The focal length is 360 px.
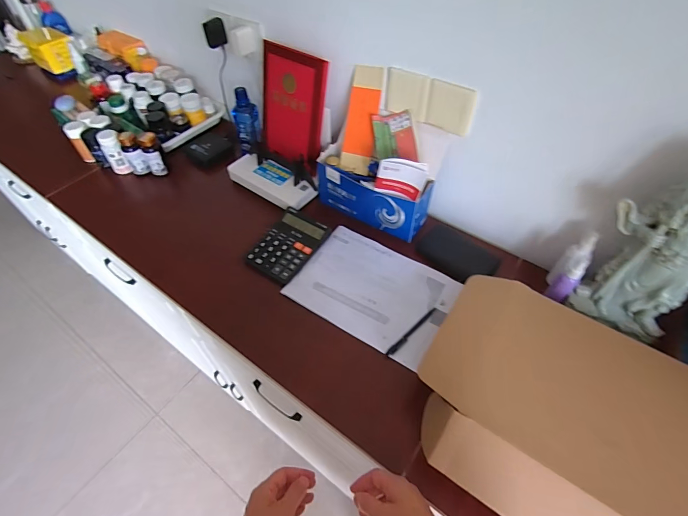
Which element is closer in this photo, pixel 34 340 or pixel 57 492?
pixel 57 492

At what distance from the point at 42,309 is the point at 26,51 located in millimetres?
1045

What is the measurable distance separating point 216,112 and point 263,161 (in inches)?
12.04

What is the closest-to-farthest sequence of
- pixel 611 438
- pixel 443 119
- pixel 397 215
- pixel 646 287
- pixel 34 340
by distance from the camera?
pixel 611 438 → pixel 646 287 → pixel 443 119 → pixel 397 215 → pixel 34 340

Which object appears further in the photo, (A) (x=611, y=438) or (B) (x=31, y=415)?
(B) (x=31, y=415)

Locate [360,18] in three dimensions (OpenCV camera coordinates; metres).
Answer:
(0.064, -0.898, 1.353)

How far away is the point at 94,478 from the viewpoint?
120.3 cm

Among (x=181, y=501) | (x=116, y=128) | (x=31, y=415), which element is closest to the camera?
(x=116, y=128)

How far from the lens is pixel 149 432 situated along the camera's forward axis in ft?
4.172

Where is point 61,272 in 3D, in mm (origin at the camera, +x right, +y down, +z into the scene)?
(-1306, 67, 1668)

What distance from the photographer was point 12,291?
1.666m

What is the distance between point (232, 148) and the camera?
0.981 metres

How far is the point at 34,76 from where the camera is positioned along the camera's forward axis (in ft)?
4.552

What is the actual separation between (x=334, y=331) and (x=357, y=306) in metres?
0.067

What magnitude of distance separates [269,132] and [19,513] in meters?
1.404

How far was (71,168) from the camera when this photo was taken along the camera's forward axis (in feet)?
5.255

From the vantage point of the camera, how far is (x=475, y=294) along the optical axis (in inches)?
23.36

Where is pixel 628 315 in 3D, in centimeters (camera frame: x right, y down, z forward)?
(47.7, 9.7, 60.3)

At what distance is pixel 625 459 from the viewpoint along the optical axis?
17.17 inches

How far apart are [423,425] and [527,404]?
14.5 centimetres

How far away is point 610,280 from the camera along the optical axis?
0.599 metres

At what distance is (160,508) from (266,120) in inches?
47.80

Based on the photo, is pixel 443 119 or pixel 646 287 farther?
pixel 443 119
